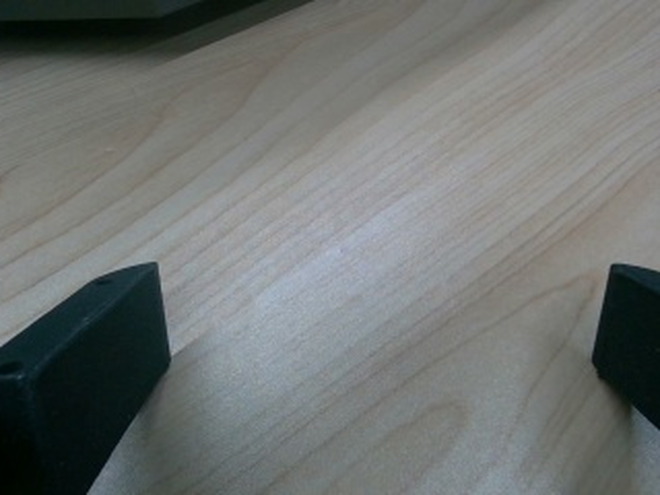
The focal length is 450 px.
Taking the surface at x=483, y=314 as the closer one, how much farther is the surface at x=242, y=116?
Estimated 0.051 meters.
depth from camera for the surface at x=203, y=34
It's roughly 0.201 meters from the lens.
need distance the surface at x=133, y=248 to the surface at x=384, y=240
Looks like 0.071 meters.
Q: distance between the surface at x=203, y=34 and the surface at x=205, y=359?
My estimate is 0.157 meters.
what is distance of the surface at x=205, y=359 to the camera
It's about 0.107 meters away.
